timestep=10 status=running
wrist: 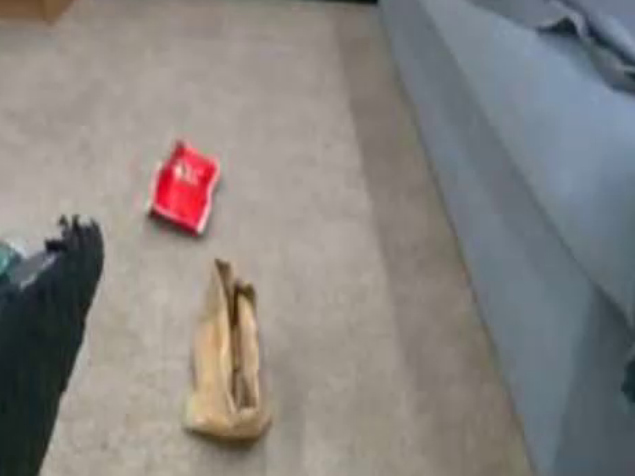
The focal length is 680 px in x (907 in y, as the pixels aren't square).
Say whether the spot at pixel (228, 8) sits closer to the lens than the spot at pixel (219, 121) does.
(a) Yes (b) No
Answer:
(b) No
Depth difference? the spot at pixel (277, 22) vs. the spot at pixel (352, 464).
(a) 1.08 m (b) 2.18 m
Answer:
(a) 1.08 m
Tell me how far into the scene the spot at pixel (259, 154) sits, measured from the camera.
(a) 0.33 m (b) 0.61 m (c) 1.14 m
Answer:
(c) 1.14 m
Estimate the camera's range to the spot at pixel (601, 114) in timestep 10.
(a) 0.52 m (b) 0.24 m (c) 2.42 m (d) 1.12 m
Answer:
(a) 0.52 m
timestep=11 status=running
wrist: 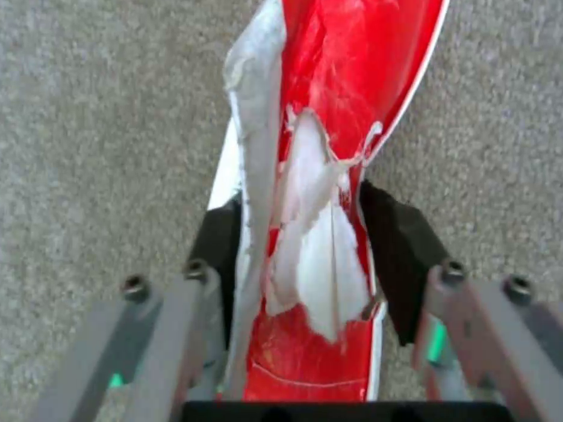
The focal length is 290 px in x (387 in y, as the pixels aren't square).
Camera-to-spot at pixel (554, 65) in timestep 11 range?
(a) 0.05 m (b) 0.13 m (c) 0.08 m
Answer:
(b) 0.13 m
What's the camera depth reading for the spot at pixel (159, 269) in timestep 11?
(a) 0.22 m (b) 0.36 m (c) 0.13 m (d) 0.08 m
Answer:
(c) 0.13 m
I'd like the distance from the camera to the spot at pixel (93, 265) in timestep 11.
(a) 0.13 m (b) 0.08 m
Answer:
(a) 0.13 m
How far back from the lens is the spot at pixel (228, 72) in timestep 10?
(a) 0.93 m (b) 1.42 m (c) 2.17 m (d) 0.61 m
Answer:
(b) 1.42 m
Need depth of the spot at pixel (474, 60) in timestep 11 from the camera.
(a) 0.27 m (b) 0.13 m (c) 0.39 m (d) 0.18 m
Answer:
(b) 0.13 m
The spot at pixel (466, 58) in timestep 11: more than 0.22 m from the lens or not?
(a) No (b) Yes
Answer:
(a) No
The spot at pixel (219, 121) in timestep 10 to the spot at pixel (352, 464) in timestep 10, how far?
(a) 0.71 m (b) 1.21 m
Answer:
(a) 0.71 m
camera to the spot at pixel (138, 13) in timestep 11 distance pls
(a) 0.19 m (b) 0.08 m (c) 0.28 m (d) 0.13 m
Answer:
(d) 0.13 m
